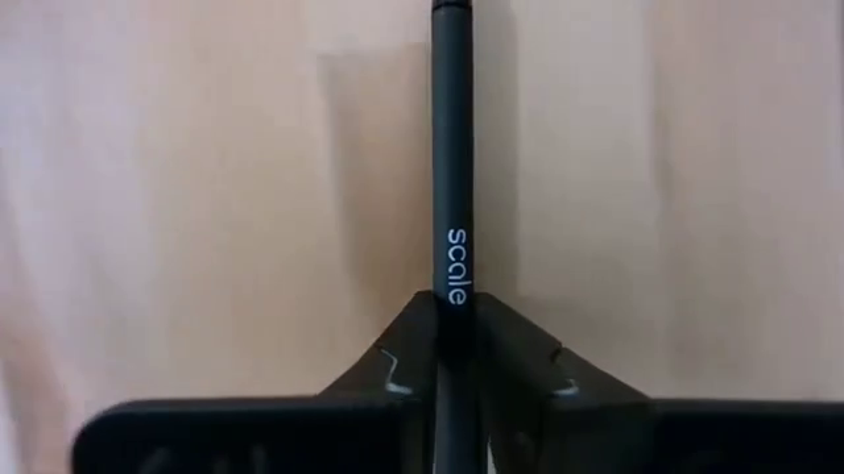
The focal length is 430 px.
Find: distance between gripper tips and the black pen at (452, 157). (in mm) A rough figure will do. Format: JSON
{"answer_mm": 40}
